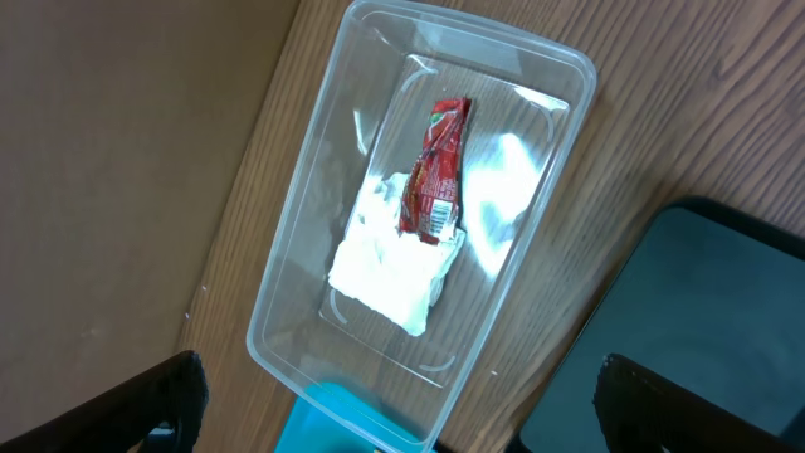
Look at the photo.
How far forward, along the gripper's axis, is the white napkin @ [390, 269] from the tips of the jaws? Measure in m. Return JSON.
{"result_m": 0.276}
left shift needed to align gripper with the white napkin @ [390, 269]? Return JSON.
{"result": true}
